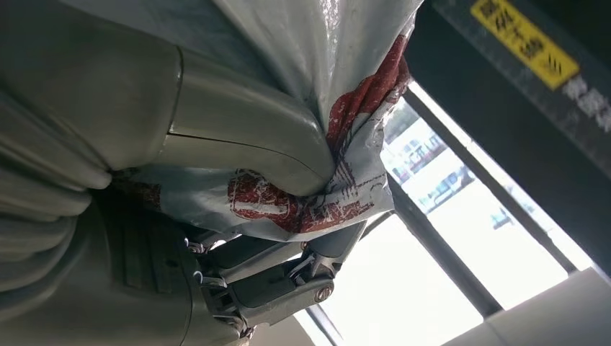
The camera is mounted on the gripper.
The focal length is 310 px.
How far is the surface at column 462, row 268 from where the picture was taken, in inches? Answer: about 65.1 in
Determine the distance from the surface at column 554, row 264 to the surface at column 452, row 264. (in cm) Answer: about 45.5 cm
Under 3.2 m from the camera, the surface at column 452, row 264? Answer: yes
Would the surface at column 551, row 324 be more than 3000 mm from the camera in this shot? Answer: no
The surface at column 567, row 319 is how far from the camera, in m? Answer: about 1.304 m
